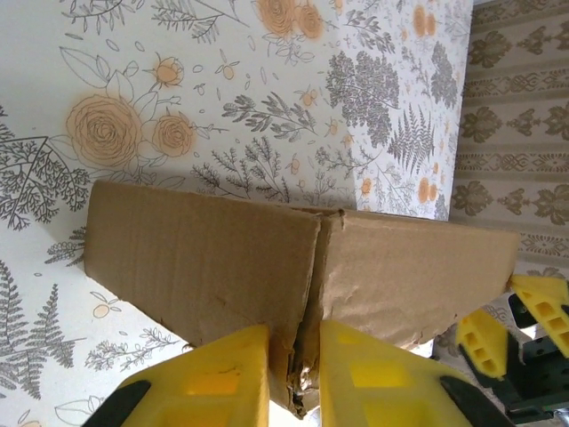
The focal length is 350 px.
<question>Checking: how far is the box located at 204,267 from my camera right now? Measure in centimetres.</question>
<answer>11.5 cm.</answer>
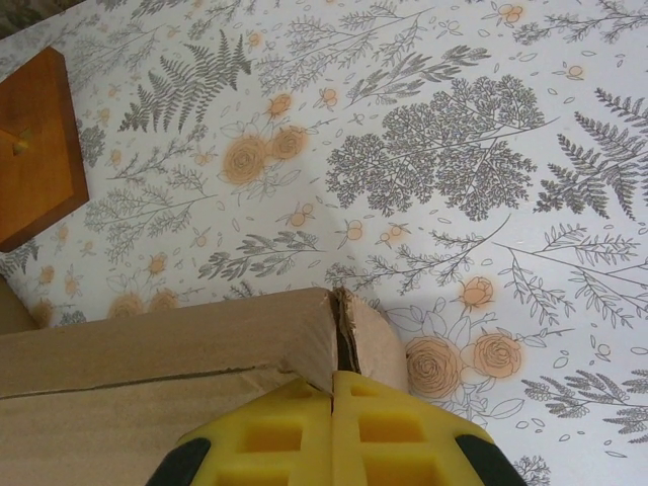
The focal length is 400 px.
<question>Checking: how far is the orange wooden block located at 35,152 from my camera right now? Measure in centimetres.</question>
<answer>41.4 cm.</answer>
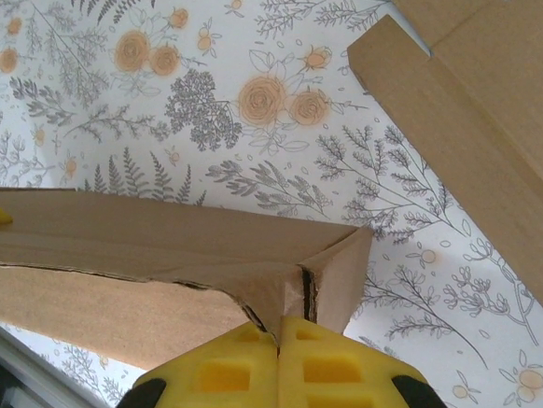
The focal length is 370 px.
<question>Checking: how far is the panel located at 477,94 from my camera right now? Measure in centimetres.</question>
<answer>23.3 cm.</answer>
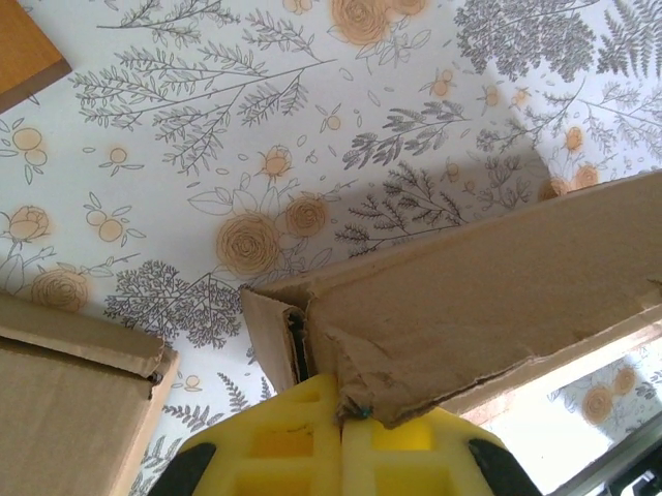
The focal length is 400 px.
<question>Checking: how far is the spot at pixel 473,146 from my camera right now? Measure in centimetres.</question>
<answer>30.9 cm.</answer>
